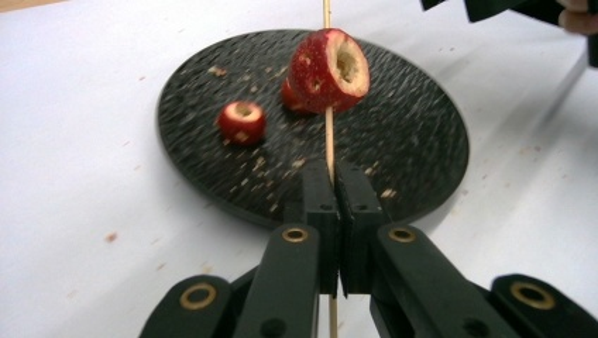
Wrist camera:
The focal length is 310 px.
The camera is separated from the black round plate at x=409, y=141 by 21.0 centimetres.
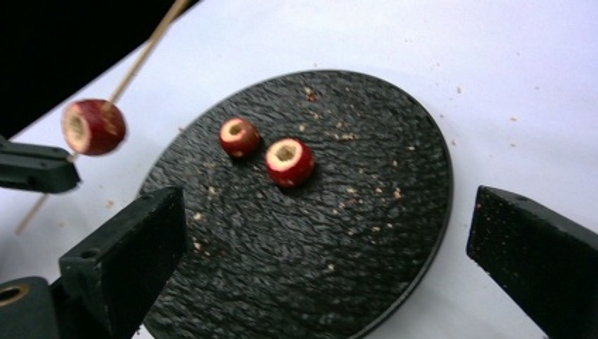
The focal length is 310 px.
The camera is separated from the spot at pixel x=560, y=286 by 6.4 centimetres.
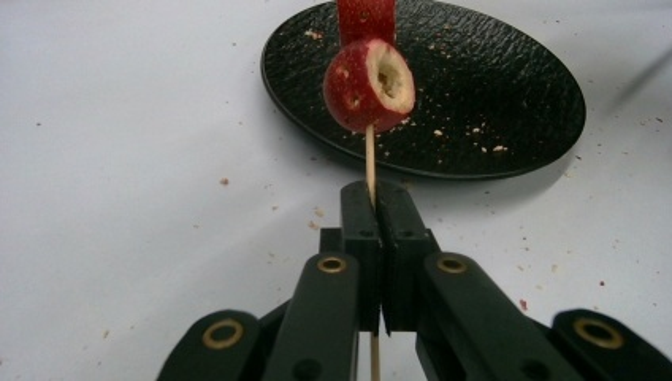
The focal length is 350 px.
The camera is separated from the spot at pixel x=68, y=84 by 22.5 centimetres.
